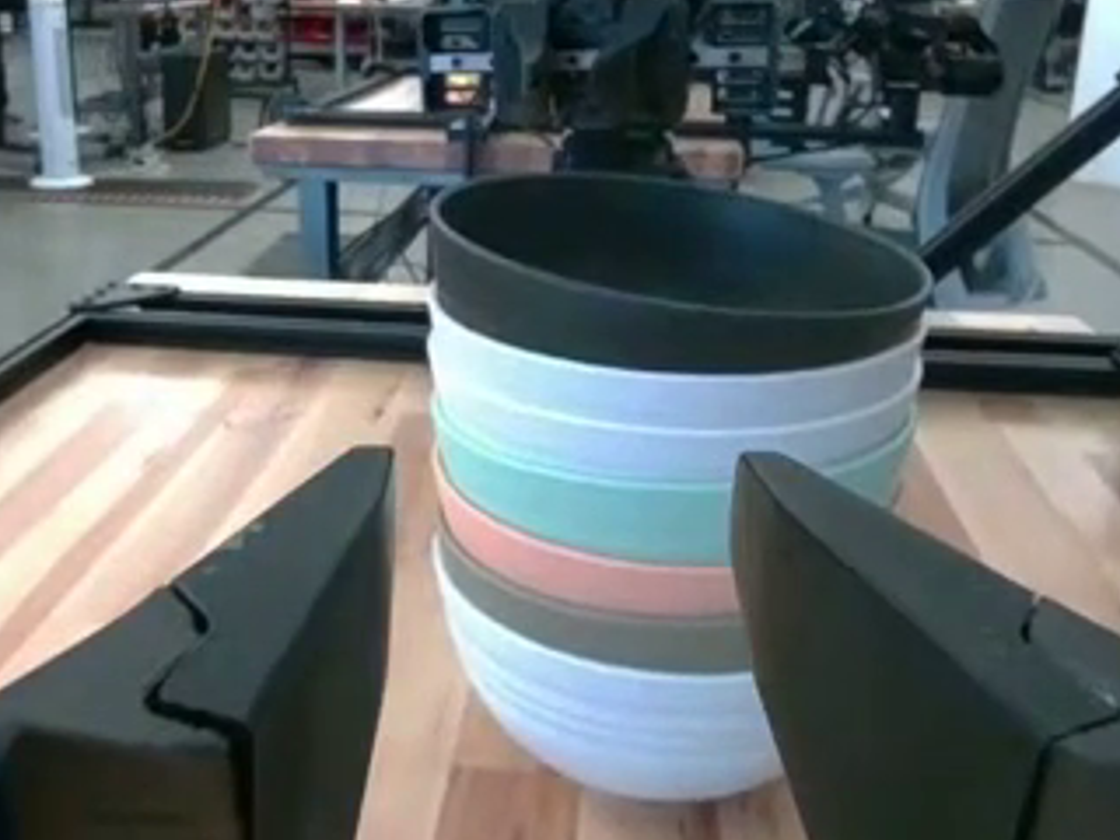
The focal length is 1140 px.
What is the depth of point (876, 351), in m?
0.297
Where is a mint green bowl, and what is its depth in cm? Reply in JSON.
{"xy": [631, 523], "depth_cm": 30.0}
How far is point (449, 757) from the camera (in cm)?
39.0
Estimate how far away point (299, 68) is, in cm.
536.9
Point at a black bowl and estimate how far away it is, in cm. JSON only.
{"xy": [733, 278], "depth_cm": 39.6}
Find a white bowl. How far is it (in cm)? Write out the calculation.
Position in the image: (638, 400)
Edge pixels: (427, 358), (898, 392)
Apparent size = √((898 - 427)² + (392 - 358)²) = 472 px
True size ≈ 13.1 cm
Distance from the camera = focal length · true size / apparent size = 1140 · 13.1 / 472 = 31.6 cm
